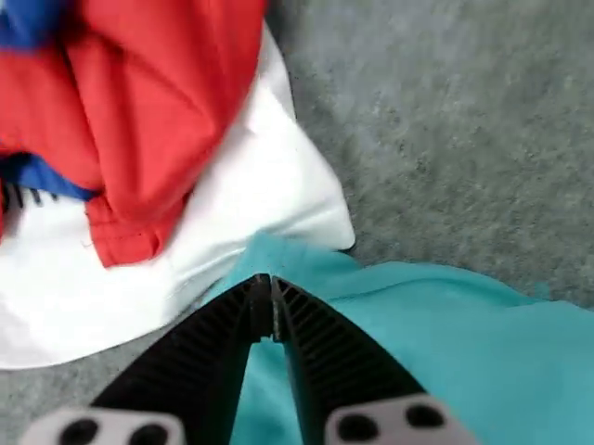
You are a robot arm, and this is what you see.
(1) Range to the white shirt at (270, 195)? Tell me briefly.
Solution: Close to 150 mm.
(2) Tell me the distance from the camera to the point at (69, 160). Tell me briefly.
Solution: Looks like 127 mm.
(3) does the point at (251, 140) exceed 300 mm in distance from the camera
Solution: No
